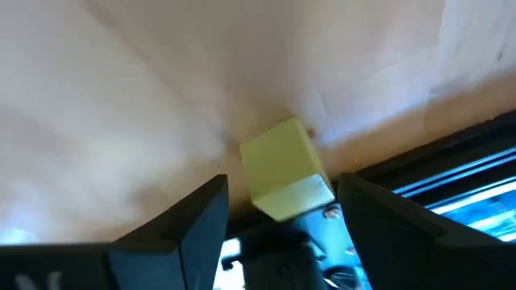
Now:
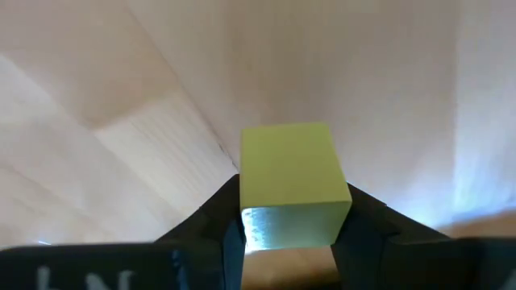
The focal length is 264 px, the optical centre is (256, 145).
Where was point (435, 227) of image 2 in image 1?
[408, 109]
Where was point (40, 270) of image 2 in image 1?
on the gripper
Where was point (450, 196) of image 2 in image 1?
[431, 58]
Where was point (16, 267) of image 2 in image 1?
on the gripper
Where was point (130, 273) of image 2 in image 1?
on the gripper
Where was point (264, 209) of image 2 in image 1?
moved
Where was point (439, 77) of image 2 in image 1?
out of view
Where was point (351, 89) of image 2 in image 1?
out of view
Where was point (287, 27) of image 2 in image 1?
out of view
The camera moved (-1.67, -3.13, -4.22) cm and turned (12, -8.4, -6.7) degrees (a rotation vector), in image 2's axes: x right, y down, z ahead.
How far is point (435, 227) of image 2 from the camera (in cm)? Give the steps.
Same point in image 1: (408, 109)
Lens distortion: small
Without the rotation = (408, 109) rotated by (-12, 8.4, 6.7) degrees = (465, 186)
Disparity in y = 186 - 227 = -41 px
Pixels from centre = 186 - 145 = 41 px
Depth = (focal length · move down - pixels from centre · move ahead) / disparity = (264 · (-3.13) - 41 · (-4.22)) / (-41) = (-826.32 - (-173.02)) / (-41) = -653.3 / (-41) = 15.9 cm
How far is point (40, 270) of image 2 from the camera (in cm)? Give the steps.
Same point in image 1: it moves with the camera, so can't triangulate
Depth ≈ 3.5 cm
